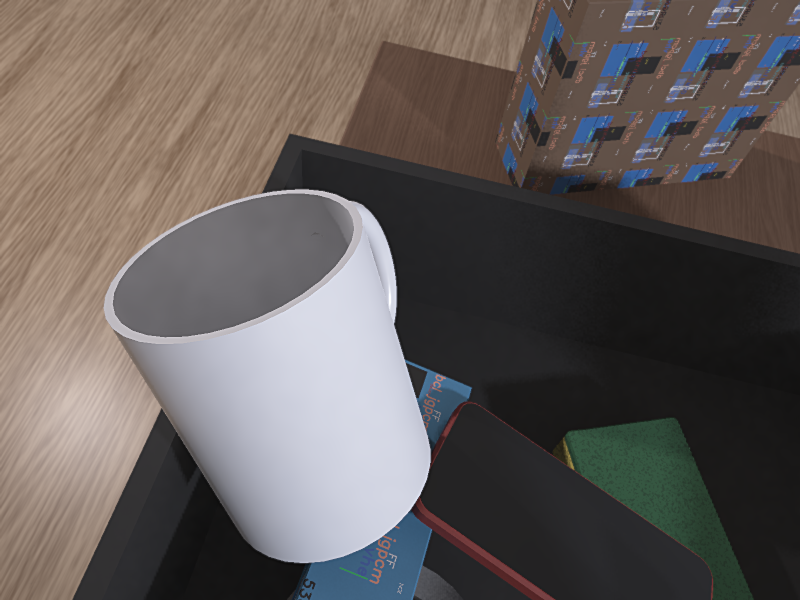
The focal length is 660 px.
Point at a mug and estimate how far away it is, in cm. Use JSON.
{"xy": [284, 378], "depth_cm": 19.9}
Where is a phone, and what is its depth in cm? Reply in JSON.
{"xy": [546, 520], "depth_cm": 29.0}
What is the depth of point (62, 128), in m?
1.437
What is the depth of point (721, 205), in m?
0.535
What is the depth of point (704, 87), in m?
0.455
